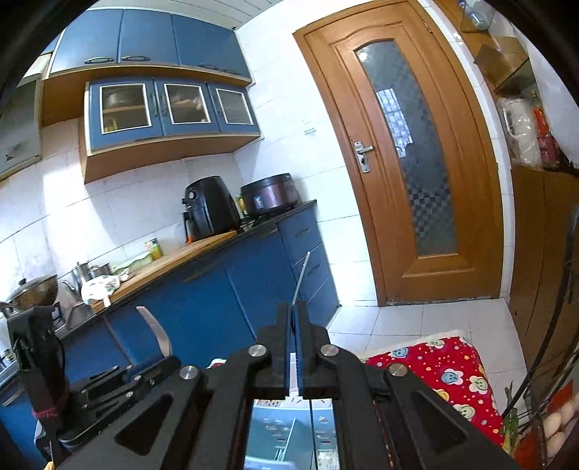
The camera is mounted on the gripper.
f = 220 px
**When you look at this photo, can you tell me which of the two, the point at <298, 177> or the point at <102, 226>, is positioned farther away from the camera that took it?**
The point at <298, 177>.

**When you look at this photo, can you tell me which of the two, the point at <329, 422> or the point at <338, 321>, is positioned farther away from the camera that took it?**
The point at <338, 321>.

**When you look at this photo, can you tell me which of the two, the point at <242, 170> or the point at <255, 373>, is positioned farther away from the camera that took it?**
The point at <242, 170>.

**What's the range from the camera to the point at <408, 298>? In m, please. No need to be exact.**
1.3 m.

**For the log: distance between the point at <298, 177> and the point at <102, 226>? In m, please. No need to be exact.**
1.2 m.

